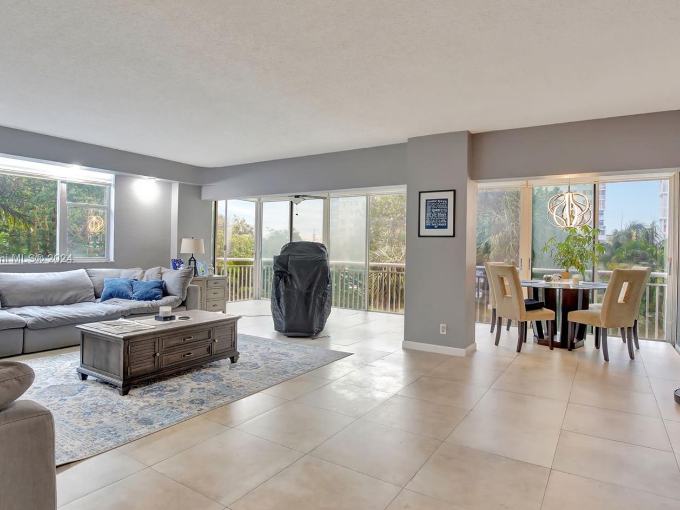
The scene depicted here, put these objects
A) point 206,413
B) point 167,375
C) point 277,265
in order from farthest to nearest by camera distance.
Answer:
point 277,265 > point 167,375 > point 206,413

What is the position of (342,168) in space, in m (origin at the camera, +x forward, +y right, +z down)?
(5.79, 0.03, -1.19)

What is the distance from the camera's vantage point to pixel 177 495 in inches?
74.5

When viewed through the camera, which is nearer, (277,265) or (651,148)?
(651,148)

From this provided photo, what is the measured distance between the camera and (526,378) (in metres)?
3.84

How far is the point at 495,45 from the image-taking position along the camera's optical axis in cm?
264

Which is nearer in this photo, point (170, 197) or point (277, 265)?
point (277, 265)

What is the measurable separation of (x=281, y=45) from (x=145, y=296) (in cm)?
382

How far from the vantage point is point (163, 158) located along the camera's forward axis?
6.52 metres

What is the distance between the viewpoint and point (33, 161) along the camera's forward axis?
5.05m

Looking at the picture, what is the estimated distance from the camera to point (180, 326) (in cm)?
358

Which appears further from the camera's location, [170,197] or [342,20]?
[170,197]

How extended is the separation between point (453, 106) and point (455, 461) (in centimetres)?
293

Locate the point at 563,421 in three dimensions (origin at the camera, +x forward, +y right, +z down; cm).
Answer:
(287, 153, 114)

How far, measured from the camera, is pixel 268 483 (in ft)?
6.62

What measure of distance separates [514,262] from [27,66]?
6.14 meters

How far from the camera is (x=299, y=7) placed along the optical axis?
2.25 metres

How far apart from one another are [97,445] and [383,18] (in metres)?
2.90

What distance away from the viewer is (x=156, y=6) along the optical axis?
2.27 meters

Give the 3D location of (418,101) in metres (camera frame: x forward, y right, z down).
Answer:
(3.69, 0.69, -1.34)

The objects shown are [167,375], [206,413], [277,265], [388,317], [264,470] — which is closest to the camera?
[264,470]

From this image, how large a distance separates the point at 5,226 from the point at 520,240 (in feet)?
23.0

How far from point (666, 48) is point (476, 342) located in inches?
142
